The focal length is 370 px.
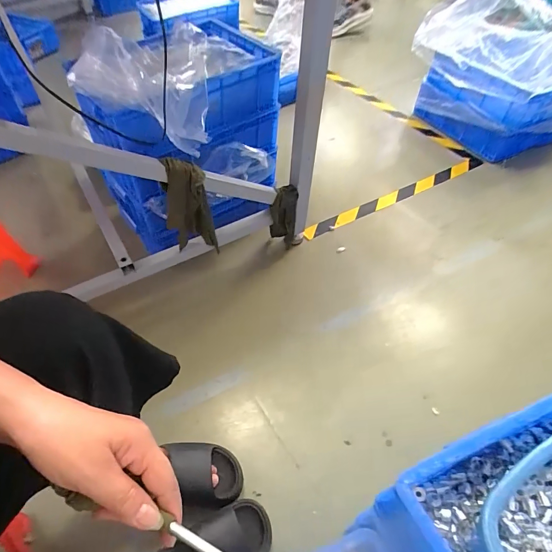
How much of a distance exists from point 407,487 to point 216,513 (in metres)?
0.338

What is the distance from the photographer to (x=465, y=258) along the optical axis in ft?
3.556

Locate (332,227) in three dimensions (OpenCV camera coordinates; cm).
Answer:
(15.5, -13.2, 114.5)

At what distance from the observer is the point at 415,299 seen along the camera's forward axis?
0.981m

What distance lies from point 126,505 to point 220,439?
517mm

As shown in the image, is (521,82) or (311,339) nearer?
(311,339)

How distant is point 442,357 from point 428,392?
0.096 m

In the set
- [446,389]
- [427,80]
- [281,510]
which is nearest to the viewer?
[281,510]

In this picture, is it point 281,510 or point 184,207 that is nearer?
point 281,510

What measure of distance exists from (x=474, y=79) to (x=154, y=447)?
57.39 inches

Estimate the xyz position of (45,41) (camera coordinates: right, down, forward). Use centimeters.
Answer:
(-120.8, -120.3, 196.9)

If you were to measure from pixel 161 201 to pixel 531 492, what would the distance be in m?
0.798

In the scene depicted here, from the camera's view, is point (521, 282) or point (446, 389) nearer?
point (446, 389)

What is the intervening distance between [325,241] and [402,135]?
601 millimetres

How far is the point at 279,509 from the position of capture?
0.618 metres

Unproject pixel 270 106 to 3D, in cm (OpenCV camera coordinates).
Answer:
(-2.3, -38.1, 92.5)

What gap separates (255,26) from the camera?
2.117 metres

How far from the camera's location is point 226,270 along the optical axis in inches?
40.22

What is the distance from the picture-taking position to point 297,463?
0.686 meters

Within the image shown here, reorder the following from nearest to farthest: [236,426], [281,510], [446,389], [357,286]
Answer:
[281,510] < [236,426] < [446,389] < [357,286]

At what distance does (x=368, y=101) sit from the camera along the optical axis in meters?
1.594

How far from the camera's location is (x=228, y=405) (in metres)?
0.754

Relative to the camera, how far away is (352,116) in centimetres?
152.4
